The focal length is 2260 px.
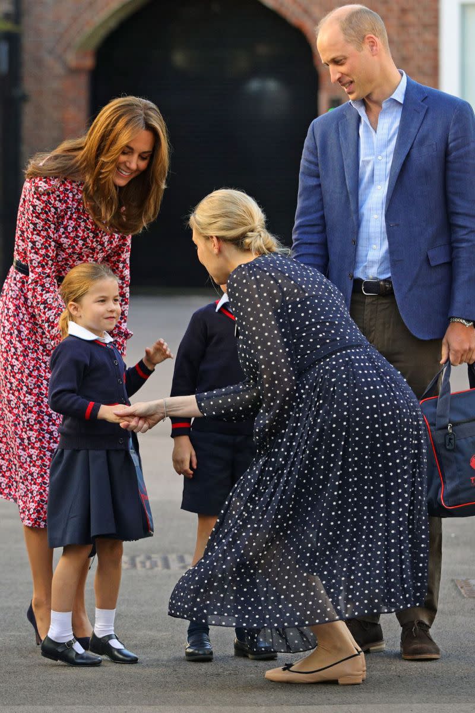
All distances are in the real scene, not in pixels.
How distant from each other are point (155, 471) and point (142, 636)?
625 centimetres

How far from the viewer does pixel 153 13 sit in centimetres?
3684

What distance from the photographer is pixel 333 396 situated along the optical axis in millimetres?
6914

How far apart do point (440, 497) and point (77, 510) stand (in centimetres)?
120

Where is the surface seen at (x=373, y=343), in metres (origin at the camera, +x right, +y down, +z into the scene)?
(0.50, -0.05, 8.28)

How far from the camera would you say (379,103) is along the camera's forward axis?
8.29m

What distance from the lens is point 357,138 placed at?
8367 mm

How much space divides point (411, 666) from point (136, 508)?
3.49 ft

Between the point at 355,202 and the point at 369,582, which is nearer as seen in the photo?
the point at 369,582

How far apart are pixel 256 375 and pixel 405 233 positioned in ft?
4.24

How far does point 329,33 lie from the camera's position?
8016 mm

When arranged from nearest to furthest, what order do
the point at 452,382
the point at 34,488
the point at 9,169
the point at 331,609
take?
the point at 331,609 → the point at 34,488 → the point at 452,382 → the point at 9,169

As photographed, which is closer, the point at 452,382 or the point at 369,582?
the point at 369,582

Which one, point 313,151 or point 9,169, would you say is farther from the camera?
point 9,169

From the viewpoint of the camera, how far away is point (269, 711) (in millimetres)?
6629

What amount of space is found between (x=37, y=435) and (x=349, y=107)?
66.9 inches

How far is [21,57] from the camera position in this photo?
3544 centimetres

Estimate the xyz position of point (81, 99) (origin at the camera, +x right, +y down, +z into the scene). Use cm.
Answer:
(-247, -406, 3575)

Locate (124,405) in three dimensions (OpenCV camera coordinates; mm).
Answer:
(-383, 167, 7703)

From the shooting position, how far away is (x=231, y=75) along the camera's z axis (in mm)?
37062

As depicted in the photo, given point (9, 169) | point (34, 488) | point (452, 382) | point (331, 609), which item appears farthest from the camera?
point (9, 169)

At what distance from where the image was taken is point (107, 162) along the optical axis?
7.90 metres

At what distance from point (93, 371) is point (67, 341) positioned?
0.14 meters
